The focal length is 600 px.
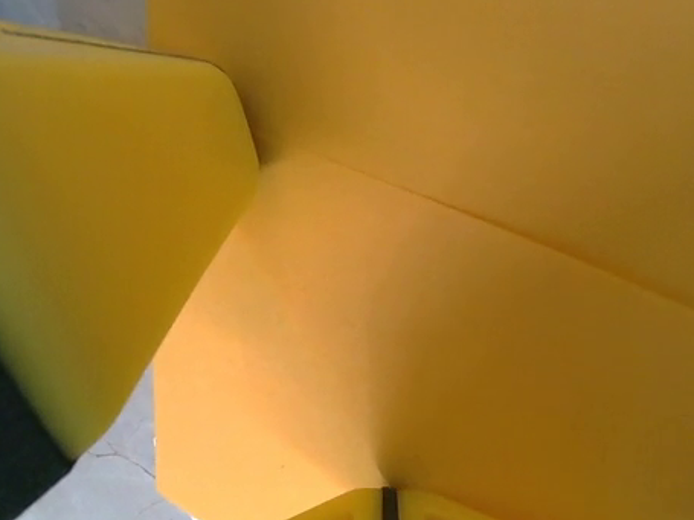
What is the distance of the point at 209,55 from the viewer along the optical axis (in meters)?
0.074

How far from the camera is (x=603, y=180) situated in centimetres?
5.5

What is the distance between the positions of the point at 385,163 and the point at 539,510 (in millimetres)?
48

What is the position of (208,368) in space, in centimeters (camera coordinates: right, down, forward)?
(-2.3, 1.8, 9.9)

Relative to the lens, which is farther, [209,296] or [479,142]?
[209,296]

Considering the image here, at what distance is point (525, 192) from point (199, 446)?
8.0 cm

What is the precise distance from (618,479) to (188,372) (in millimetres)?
70

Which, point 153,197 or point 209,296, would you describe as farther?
point 209,296

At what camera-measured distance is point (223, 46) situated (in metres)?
0.073

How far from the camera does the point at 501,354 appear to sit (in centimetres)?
6.8

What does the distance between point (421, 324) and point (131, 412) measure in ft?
0.250

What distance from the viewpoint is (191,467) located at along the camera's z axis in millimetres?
116

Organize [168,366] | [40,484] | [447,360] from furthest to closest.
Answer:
[168,366] > [447,360] > [40,484]

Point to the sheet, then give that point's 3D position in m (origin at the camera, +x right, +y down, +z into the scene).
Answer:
(511, 308), at (0.018, 0.005, 0.065)

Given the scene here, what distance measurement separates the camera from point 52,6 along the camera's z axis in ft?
0.281

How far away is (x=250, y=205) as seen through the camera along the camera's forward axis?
0.079 metres

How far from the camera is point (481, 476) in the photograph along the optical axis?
0.077 m

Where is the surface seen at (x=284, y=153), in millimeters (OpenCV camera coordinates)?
(-7, -13, 73)
